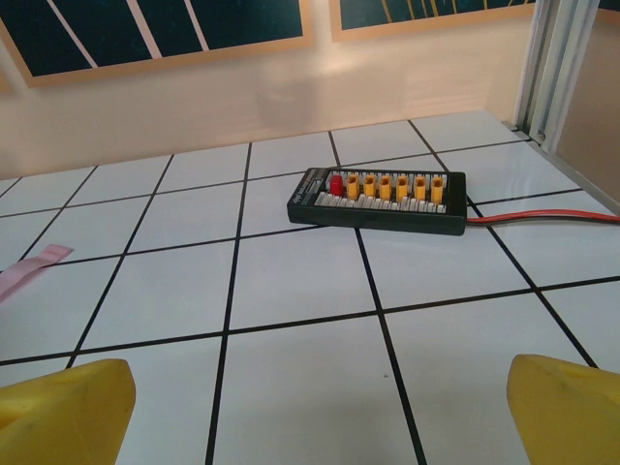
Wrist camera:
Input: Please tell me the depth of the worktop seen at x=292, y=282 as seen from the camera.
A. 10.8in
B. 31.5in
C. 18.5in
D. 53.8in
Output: A
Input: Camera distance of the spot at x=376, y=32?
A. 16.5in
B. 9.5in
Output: A
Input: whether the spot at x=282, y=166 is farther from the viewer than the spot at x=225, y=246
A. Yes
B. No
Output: A
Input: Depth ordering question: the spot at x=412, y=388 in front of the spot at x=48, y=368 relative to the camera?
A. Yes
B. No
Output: A
